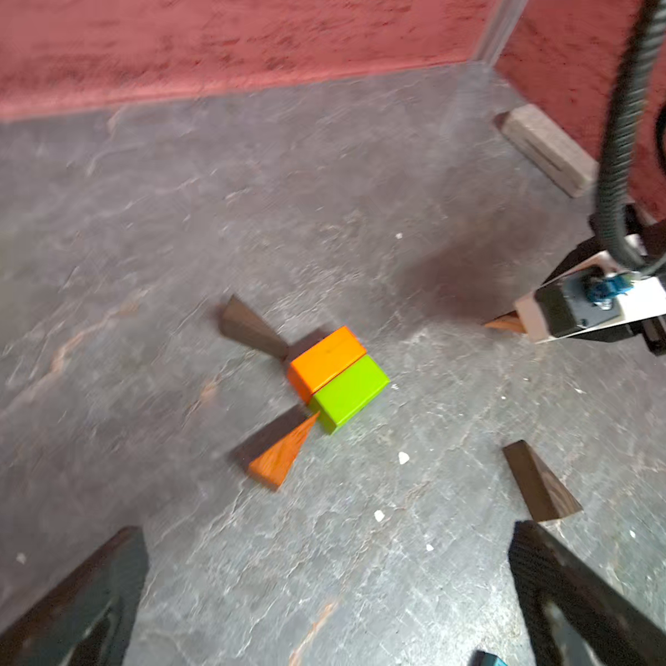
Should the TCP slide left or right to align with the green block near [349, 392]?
right
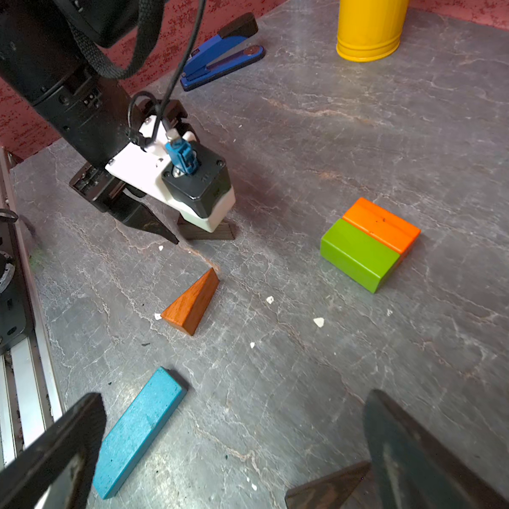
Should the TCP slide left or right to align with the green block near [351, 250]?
right
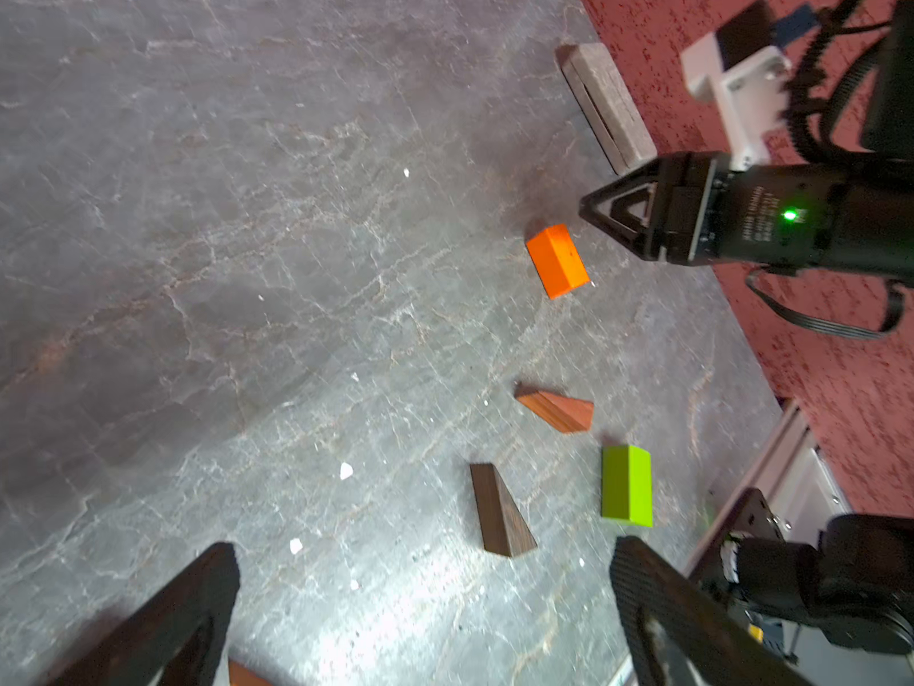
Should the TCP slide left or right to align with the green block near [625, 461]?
right
